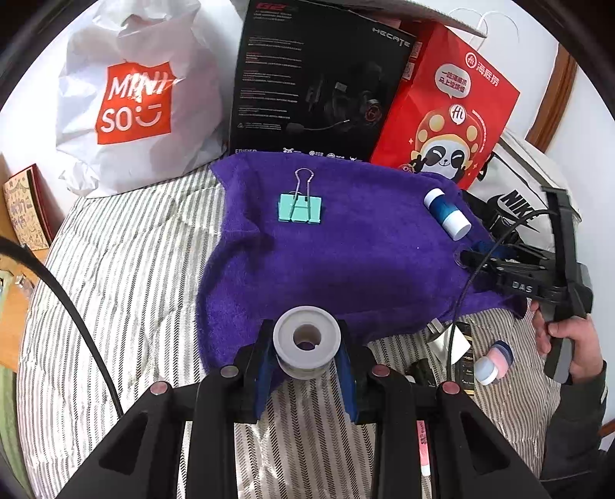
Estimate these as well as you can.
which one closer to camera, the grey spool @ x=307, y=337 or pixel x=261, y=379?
pixel x=261, y=379
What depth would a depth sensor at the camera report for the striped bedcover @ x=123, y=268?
6.6 inches
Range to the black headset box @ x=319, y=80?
8.5 inches
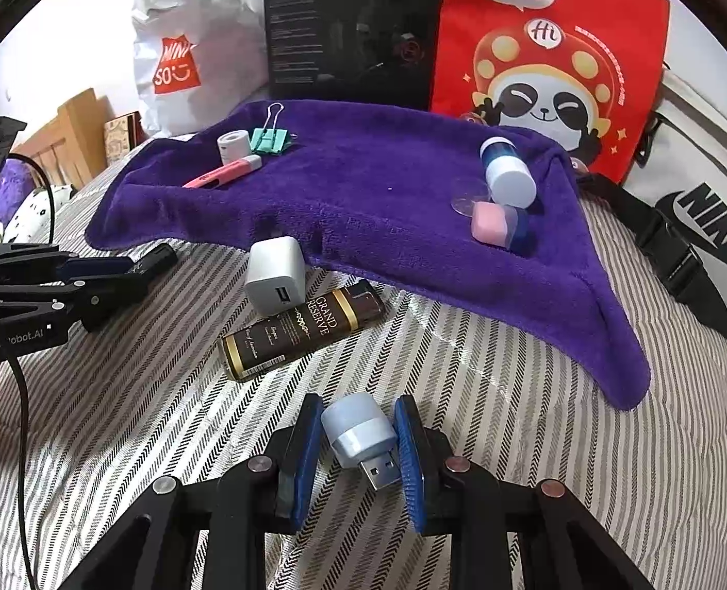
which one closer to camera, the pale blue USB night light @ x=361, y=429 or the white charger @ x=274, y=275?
the pale blue USB night light
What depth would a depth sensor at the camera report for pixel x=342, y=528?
3.6 inches
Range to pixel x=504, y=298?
5.5 inches
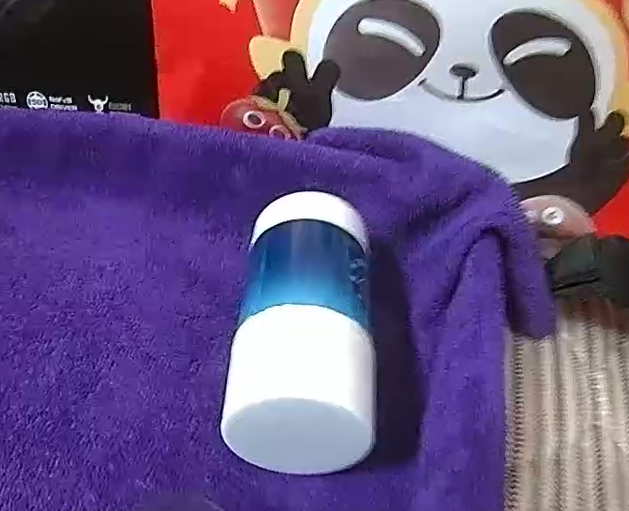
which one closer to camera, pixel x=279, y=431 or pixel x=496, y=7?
pixel x=279, y=431
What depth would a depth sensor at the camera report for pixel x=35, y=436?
5.3 inches
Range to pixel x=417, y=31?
7.1 inches
